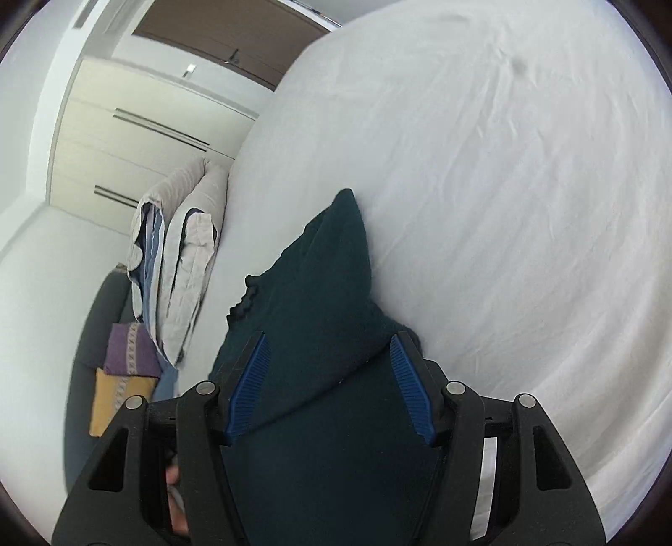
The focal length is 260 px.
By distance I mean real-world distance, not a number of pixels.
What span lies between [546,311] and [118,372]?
172.7cm

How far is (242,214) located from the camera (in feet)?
2.174

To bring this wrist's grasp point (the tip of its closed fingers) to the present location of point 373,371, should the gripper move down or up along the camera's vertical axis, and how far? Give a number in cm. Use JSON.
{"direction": "down", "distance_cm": 3.8}

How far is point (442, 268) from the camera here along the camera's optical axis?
159 millimetres

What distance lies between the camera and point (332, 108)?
1.291ft

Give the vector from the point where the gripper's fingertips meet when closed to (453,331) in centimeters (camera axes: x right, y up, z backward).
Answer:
(7.3, 0.0, -1.1)

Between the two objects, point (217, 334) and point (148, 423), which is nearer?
point (148, 423)

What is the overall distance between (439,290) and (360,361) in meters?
0.080

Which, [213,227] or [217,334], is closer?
[217,334]

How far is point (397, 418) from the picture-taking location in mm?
151

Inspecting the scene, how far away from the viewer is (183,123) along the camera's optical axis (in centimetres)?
168.0

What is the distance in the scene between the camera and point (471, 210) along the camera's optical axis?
0.489 ft

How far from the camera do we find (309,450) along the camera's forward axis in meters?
0.199

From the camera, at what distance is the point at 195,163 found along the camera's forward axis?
125.4 cm

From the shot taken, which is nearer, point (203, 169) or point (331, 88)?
point (331, 88)

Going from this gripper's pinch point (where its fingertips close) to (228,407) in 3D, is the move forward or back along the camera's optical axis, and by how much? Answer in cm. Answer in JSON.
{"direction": "back", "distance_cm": 6.1}

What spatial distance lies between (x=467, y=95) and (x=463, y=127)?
0.039 meters

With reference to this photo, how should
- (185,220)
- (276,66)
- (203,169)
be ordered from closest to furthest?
(185,220)
(203,169)
(276,66)

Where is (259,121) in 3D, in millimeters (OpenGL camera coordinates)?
(-334, 716, -1066)

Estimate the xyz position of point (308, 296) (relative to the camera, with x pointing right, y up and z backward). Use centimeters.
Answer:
(-2.1, -2.6, -26.2)

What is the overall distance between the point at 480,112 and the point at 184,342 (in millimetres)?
1103

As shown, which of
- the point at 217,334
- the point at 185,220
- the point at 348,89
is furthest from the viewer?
the point at 185,220

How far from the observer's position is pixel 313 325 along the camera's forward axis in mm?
243

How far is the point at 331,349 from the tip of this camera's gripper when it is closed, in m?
0.092

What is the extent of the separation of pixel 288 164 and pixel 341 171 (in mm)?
217

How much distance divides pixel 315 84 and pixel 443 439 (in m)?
0.707

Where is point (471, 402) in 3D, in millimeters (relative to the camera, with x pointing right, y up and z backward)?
(44, -41, -65)
